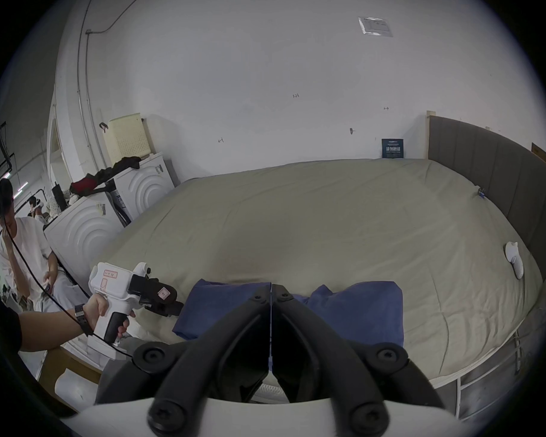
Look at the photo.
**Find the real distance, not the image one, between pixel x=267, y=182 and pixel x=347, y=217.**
The real-world distance between pixel x=267, y=182 and pixel x=347, y=217 is approximately 498 millimeters.

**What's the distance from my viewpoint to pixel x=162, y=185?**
The range from the camera to pixel x=162, y=185 is 1297 millimeters.

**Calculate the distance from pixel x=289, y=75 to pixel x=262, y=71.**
A string stretched from pixel x=289, y=75 to pixel x=262, y=71 would measure 194 millimeters.

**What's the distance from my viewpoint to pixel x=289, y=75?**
The range from the camera to pixel x=289, y=75 is 845 millimeters.

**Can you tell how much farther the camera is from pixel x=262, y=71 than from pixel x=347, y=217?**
Taking pixel x=347, y=217 as the reference, pixel x=262, y=71 is farther away by 357 millimeters.

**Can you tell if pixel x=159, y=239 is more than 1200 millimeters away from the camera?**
no

